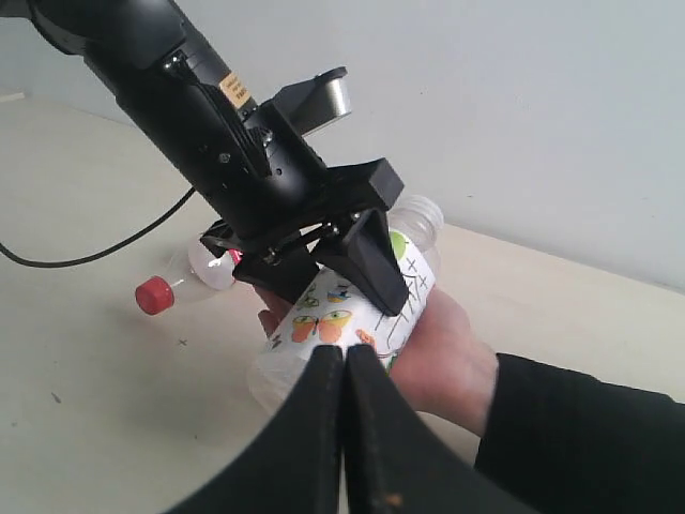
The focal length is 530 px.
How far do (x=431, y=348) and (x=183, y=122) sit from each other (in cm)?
17.8

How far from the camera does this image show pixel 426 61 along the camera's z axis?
25.09 inches

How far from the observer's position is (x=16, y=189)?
0.684 meters

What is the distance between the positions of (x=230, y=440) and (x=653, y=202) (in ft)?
1.717

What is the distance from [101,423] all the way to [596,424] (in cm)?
33.8

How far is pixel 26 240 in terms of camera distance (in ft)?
1.934

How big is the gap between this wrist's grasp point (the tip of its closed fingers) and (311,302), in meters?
0.144

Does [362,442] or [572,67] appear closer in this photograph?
[362,442]

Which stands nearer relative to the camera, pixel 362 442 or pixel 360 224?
pixel 362 442

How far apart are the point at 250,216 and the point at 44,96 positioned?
2.910ft

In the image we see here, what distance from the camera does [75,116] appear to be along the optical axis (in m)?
0.921

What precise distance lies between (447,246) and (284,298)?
399 mm

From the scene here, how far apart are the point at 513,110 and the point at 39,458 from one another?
22.43 inches

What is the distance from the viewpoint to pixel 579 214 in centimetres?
65.2

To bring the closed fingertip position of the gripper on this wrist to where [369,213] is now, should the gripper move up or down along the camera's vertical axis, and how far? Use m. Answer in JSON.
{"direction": "up", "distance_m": 0.044}

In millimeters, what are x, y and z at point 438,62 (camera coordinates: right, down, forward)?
(116, -206, 632)

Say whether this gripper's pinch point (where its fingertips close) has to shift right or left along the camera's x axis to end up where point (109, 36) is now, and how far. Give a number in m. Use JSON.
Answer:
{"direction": "left", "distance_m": 0.099}

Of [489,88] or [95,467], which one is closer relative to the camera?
[95,467]

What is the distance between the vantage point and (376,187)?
0.241m

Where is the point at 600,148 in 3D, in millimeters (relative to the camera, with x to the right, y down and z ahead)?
(294, -98, 602)

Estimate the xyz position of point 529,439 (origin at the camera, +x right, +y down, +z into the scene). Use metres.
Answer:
(0.098, 0.106, 0.277)

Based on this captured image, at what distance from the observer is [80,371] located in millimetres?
440

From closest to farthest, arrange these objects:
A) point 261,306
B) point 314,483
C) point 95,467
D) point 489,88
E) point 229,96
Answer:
point 314,483 < point 229,96 < point 95,467 < point 261,306 < point 489,88

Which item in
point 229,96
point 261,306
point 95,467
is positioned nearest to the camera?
point 229,96

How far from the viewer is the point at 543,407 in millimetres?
281

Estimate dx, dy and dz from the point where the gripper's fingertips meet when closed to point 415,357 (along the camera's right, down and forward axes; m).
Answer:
(0.041, 0.035, 0.177)

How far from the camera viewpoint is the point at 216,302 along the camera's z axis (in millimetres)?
532
